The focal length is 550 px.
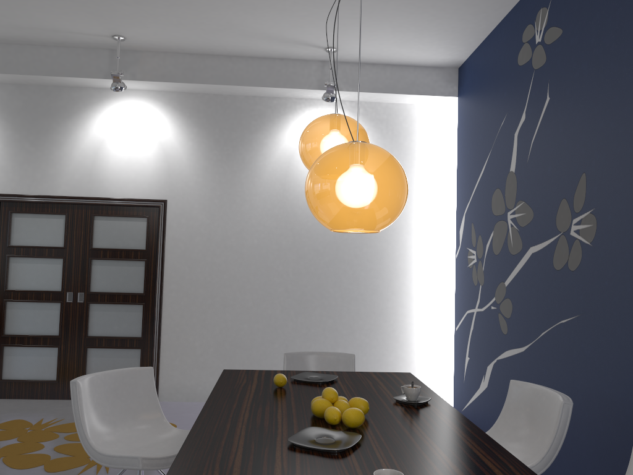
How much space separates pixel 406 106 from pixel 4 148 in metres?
4.21

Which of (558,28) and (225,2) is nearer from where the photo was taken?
(558,28)

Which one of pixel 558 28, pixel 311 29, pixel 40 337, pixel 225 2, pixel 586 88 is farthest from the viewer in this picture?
pixel 40 337

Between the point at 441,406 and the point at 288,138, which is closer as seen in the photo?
the point at 441,406

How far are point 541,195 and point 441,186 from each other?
215cm

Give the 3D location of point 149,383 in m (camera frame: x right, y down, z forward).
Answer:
(-0.95, 0.83, 3.13)

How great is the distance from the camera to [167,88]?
565cm

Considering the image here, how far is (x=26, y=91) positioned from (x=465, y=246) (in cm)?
471

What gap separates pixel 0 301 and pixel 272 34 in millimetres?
3782

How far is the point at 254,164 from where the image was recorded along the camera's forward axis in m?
5.77

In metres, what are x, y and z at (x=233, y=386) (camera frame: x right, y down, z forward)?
(-0.42, 0.76, 2.79)

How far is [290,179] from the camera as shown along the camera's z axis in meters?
5.79

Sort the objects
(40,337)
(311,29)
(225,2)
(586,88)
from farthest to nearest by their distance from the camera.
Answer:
1. (40,337)
2. (311,29)
3. (225,2)
4. (586,88)

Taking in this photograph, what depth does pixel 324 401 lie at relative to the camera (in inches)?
87.8

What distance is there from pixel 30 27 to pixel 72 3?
2.54 feet

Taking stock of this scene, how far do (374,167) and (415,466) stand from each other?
3.12ft

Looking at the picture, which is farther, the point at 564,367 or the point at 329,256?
the point at 329,256

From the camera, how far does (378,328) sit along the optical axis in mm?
5761

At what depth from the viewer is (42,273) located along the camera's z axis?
18.4ft

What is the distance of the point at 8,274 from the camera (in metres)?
5.57

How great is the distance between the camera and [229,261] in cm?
570

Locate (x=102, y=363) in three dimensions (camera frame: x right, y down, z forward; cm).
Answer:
(-218, 129, 559)

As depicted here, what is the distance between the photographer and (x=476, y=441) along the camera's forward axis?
78.5 inches
